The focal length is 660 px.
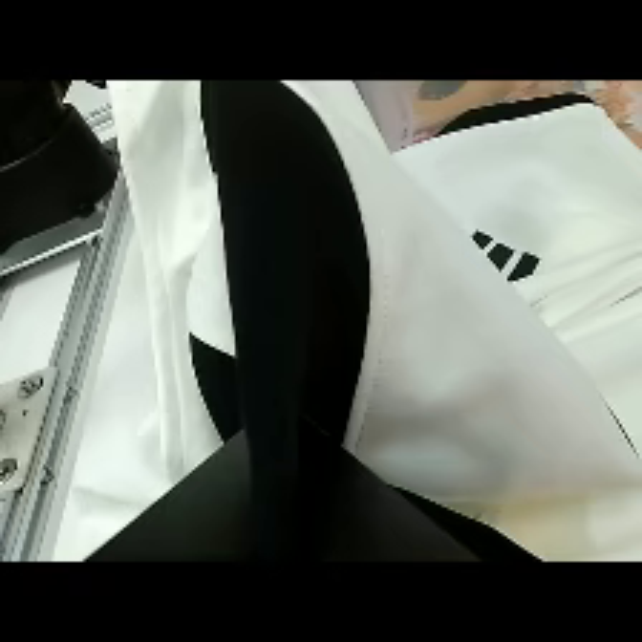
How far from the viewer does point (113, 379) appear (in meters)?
0.477

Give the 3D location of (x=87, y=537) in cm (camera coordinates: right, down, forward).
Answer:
(-11.2, 10.6, 38.5)

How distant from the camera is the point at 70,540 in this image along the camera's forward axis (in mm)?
389

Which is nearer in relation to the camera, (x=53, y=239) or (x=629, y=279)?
(x=629, y=279)

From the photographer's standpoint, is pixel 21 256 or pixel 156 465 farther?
pixel 21 256

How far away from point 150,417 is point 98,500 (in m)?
0.061

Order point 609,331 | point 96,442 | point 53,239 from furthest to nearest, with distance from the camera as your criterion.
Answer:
point 53,239 → point 96,442 → point 609,331

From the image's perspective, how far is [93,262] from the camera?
1.988ft

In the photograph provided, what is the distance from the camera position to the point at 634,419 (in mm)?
278

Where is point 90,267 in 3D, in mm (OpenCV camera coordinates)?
(-172, -81, 600)

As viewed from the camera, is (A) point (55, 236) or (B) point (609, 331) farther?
(A) point (55, 236)

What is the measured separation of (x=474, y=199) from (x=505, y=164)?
0.031m

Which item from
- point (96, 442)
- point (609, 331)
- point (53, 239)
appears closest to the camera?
point (609, 331)

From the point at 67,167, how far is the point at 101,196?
0.141 ft

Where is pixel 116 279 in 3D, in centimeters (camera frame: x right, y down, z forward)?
(-14.2, -6.7, 57.3)

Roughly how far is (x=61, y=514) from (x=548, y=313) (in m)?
0.304

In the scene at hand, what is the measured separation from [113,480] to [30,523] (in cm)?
6.1

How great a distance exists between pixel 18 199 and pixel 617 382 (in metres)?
0.564

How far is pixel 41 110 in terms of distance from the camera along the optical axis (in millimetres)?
622

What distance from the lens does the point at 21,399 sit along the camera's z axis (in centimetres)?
50.5

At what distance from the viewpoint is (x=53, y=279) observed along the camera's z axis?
62.6 centimetres

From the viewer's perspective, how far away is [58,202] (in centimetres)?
65.6

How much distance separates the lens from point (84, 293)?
0.575 metres
